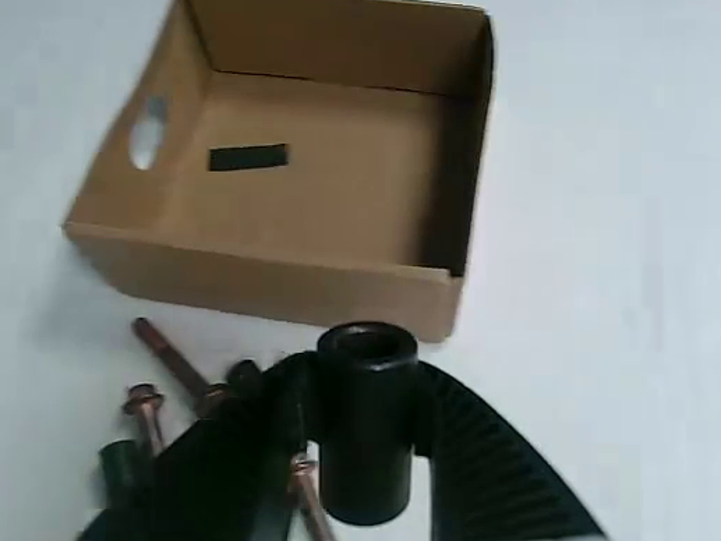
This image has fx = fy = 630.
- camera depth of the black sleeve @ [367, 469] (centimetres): 13.2
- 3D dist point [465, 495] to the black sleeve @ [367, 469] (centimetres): 4.3
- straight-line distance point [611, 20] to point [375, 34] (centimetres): 17.5
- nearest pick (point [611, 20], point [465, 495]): point [465, 495]
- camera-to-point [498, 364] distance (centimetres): 31.3
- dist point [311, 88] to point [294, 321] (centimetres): 17.0
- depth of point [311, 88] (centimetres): 41.9
